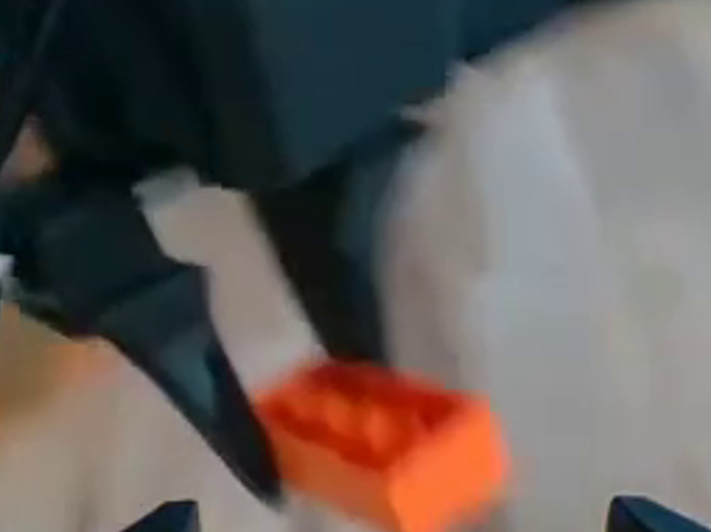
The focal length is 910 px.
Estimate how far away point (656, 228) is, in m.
0.401
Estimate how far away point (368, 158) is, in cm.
21.4
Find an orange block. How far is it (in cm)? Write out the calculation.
Location: (387, 443)
Opposite edges: (343, 510), (419, 382)
Size in pixels = sqrt((419 - 343)**2 + (510 - 382)**2) = 149 px
Actual size ~ 3.7 cm
Depth = focal length * actual size / size in pixels = 910 * 3.7 / 149 = 22.6 cm
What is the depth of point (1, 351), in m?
0.434
